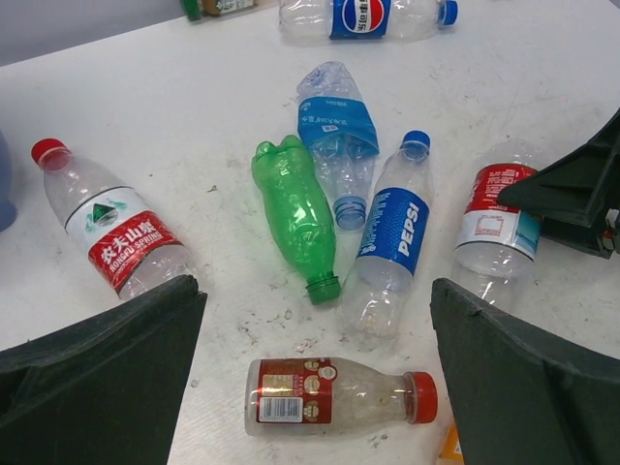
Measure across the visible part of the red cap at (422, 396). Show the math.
True size: about 3.8 cm
Endpoints: (422, 372), (424, 423)
Apparent size = sqrt((424 - 422)^2 + (423 - 372)^2) = 51 px
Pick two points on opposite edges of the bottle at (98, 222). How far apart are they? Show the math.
True size: about 6.6 cm
Endpoints: (75, 242), (135, 193)
Apparent size = sqrt((135 - 75)^2 + (242 - 193)^2) = 77 px
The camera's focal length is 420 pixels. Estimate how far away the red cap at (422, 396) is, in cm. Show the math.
Distance = focal length * true size / apparent size = 420 * 3.8 / 51 = 31.3 cm
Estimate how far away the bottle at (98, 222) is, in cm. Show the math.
Distance = focal length * true size / apparent size = 420 * 6.6 / 77 = 36.0 cm
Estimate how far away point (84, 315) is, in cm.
38.0
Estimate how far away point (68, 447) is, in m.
0.074
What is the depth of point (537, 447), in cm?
7.2
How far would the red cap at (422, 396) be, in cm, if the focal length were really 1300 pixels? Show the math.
Distance = focal length * true size / apparent size = 1300 * 3.8 / 51 = 96.9 cm
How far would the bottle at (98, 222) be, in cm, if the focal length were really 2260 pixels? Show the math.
Distance = focal length * true size / apparent size = 2260 * 6.6 / 77 = 193.7 cm
